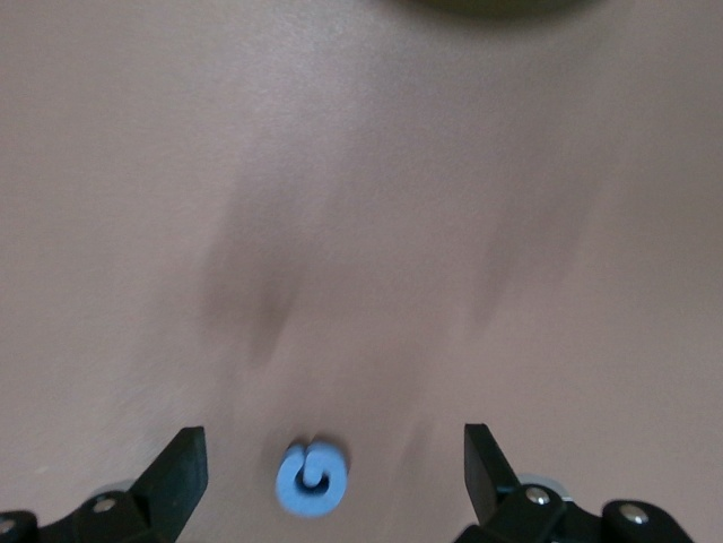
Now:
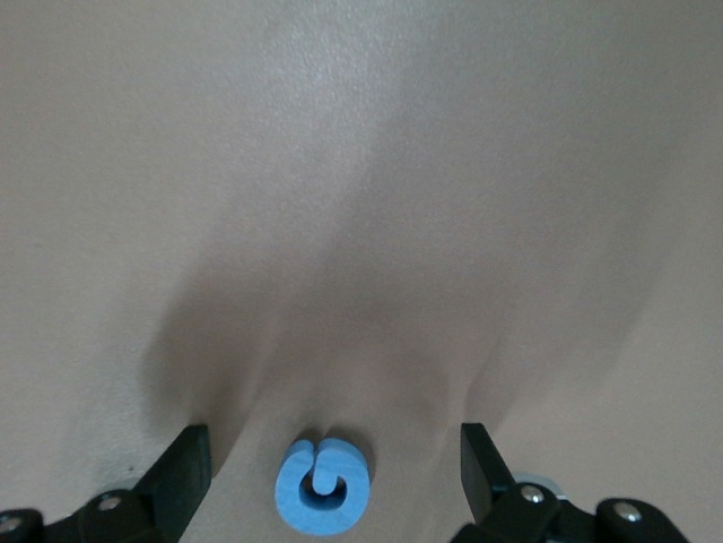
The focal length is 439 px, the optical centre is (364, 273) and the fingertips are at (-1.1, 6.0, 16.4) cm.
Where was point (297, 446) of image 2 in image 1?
[292, 450]
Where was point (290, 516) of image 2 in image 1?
[288, 503]
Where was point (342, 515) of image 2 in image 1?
[327, 499]
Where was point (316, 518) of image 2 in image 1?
[308, 504]
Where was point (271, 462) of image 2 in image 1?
[272, 463]
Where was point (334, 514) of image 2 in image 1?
[321, 499]
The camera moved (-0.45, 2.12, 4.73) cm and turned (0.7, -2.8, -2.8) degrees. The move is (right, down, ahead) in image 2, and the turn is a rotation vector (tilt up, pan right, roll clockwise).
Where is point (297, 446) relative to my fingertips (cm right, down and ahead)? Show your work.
Same point in image 1: (292, 450)
Lens distortion: small
Without the rotation = (292, 450) rotated by (-0.7, 2.8, 2.8) degrees = (305, 452)
Parallax in x = 305 - 297 = 8 px, too small to triangulate
Depth by eye: about 14.6 cm
Right of the camera = (x - centre x) * depth / focal length = (297 - 364) * 14.6 / 439 = -2.2 cm
Down from the camera = (y - centre y) * depth / focal length = (446 - 273) * 14.6 / 439 = 5.8 cm
From the fingertips = (right, down, depth) - fingertips = (-2.2, 5.8, 14.6) - (-1.1, 6.0, 16.4) = (-1.1, -0.2, -1.8) cm
If I closed now, would that point be between the fingertips? yes
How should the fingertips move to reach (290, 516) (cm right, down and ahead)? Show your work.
Same point in image 1: (288, 503)
Lens distortion: small
Without the rotation = (288, 503) rotated by (-0.7, 2.8, 2.8) degrees = (298, 505)
Parallax in y = 505 - 516 = -11 px
Pixels from centre = 505 - 273 = 232 px
Depth = (focal length * move down - pixels from centre * move ahead) / parallax = (439 * 2.12 - 232 * 4.73) / (-11) = (930.68 - 1097.36) / (-11) = -166.68 / (-11) = 15.2 cm
Right of the camera = (x - centre x) * depth / focal length = (290 - 364) * 15.2 / 439 = -2.6 cm
Down from the camera = (y - centre y) * depth / focal length = (516 - 273) * 15.2 / 439 = 8.4 cm
From the fingertips = (right, down, depth) - fingertips = (-2.6, 8.4, 15.2) - (-1.1, 6.0, 16.4) = (-1.5, 2.4, -1.2) cm
If I closed now, would that point be between the fingertips? no
